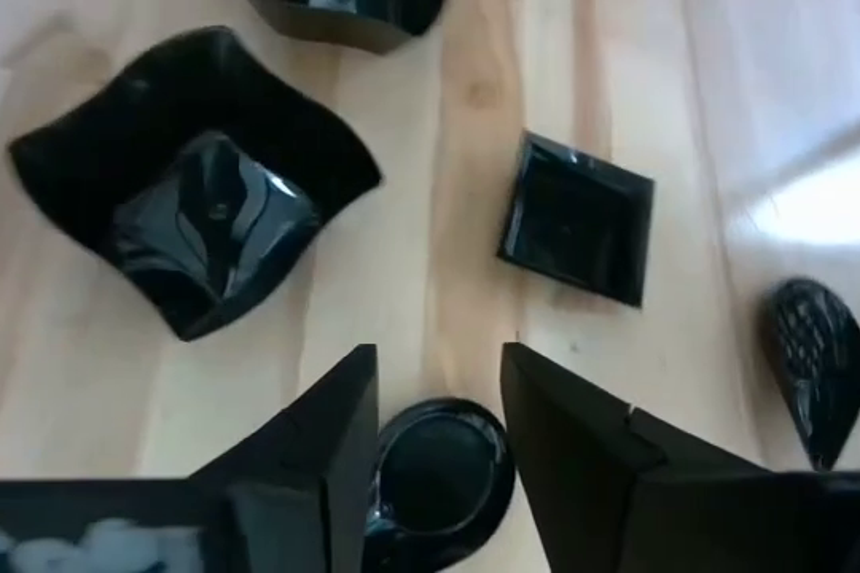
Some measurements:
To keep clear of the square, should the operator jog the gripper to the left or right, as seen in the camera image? Left.
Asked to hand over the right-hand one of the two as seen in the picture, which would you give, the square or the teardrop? The teardrop.
